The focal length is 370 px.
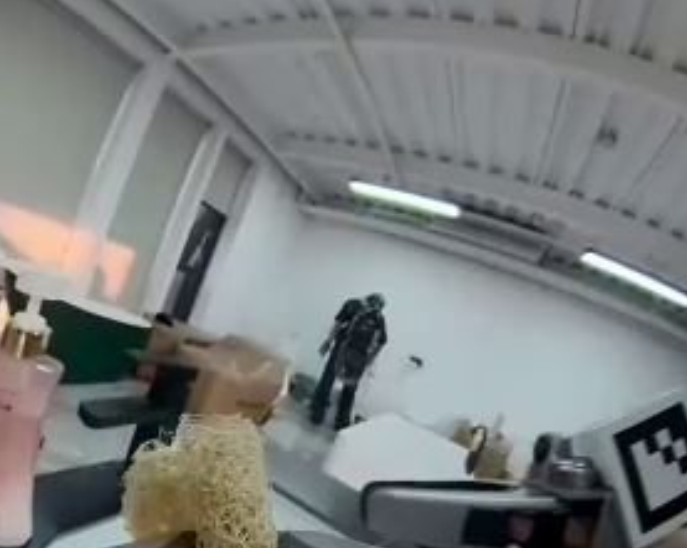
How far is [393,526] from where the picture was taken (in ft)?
0.601

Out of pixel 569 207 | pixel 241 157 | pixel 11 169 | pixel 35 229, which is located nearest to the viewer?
pixel 11 169

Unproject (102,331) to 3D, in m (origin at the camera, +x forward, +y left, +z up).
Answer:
(2.256, 1.672, -0.358)

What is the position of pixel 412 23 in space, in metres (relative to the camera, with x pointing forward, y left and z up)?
(2.215, -0.478, 1.507)

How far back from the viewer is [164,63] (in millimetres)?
2956

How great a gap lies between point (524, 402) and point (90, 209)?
5.065 metres

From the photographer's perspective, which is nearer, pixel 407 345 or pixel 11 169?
pixel 11 169

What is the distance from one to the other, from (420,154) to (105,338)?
3.365 metres

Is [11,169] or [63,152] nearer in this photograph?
[11,169]

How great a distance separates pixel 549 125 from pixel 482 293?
8.217 feet

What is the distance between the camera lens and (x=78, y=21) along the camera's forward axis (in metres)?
2.203

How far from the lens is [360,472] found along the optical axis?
1.807 m

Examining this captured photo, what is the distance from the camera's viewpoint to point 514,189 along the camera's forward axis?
3.605 m

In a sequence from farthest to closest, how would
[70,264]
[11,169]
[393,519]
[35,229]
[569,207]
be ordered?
1. [569,207]
2. [70,264]
3. [35,229]
4. [11,169]
5. [393,519]

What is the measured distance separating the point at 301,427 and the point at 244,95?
346.5cm

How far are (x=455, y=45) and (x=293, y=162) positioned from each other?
289.0 centimetres

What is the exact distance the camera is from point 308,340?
527.6cm

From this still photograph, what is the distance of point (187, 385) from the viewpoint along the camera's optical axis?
0.429 metres

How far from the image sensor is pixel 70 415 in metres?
1.694

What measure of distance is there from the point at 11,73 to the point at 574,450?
126.53 inches

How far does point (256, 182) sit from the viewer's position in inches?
177.35

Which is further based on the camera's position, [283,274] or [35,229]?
[283,274]

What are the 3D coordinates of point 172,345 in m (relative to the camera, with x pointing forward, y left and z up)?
(2.784, 1.370, -0.562)
